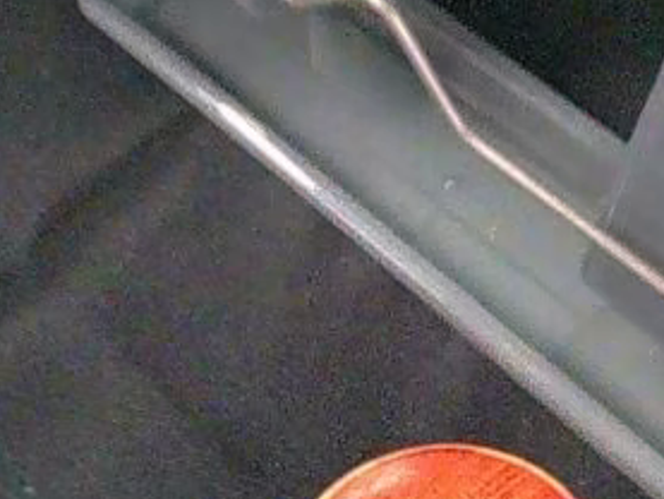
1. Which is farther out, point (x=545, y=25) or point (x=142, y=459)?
point (x=545, y=25)
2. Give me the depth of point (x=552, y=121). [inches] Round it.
10 inches
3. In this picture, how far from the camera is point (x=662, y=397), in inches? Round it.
9 inches
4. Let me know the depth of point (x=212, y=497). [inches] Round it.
9 inches
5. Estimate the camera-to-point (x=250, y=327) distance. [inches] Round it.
9 inches
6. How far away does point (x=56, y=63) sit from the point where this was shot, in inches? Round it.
11 inches
